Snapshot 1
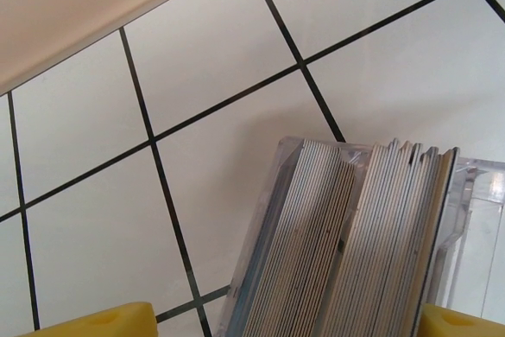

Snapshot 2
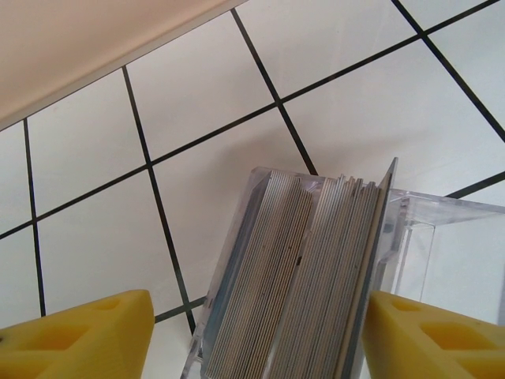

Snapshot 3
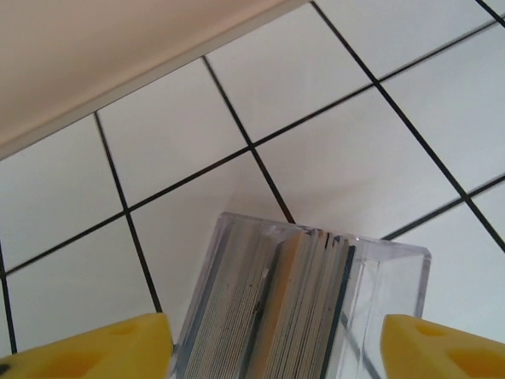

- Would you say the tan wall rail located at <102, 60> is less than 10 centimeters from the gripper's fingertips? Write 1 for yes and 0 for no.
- 0
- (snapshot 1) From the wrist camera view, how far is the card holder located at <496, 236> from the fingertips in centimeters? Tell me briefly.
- About 10.9 centimeters from the card holder located at <496, 236>.
